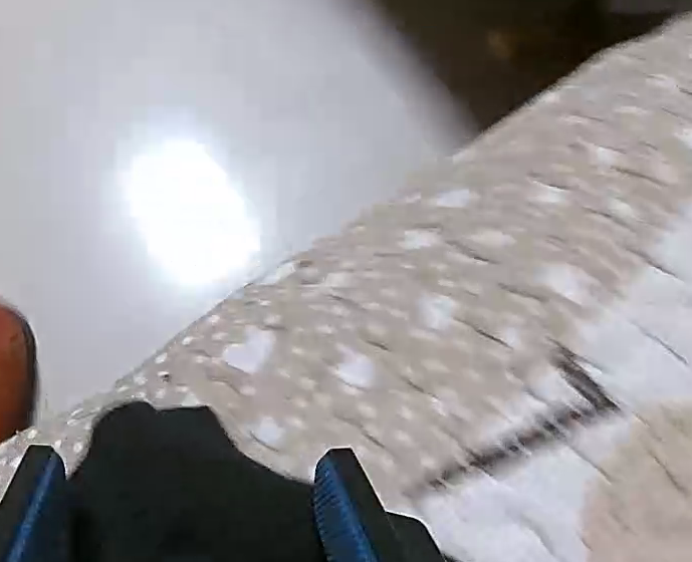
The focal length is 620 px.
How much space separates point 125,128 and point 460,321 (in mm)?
438

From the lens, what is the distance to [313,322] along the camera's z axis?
0.184 m

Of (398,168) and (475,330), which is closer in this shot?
(475,330)

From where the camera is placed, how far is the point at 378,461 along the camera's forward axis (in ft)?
0.507

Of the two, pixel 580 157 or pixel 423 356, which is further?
pixel 580 157

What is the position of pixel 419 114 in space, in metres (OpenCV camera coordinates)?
(0.074, -0.156, 0.572)

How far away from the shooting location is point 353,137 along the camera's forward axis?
0.553 meters

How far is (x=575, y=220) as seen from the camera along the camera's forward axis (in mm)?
188

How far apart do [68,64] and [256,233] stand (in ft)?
0.824

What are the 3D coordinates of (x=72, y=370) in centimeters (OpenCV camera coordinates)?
(-21.7, 7.3, 45.8)

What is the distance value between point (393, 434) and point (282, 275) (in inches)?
2.92

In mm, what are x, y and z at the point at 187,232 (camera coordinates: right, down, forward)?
(-132, -41, 504)

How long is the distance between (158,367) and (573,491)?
13.0cm

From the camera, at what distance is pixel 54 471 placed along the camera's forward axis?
0.324 feet

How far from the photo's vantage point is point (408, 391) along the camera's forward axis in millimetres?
164

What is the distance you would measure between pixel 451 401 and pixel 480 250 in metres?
0.050

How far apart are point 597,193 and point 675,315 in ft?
0.159

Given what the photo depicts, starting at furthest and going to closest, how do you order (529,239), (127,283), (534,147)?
(127,283) → (534,147) → (529,239)

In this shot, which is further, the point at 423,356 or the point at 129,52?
the point at 129,52

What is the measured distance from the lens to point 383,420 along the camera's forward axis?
0.525 feet

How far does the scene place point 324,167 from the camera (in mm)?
541

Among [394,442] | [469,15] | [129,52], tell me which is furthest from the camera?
[469,15]

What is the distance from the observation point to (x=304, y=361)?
0.175m
